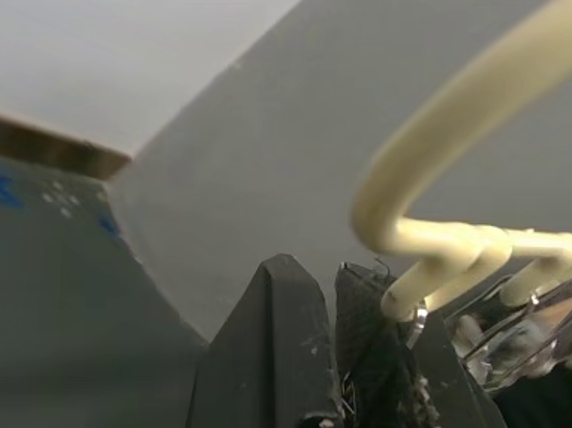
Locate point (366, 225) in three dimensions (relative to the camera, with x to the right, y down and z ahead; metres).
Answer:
(0.009, 0.001, 0.065)

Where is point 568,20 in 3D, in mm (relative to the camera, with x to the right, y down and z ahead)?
(26, -18, 56)

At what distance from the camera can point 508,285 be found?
0.325ft

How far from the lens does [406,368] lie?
68mm

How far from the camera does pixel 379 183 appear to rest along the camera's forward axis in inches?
2.46

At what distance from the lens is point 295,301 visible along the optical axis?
0.243 ft

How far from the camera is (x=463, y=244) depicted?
70 millimetres

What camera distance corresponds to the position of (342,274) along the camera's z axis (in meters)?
0.093

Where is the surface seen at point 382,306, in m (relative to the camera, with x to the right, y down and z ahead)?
(0.012, 0.012, 0.076)

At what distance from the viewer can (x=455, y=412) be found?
6.3 centimetres

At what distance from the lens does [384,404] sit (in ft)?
0.223

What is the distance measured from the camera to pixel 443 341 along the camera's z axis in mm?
73
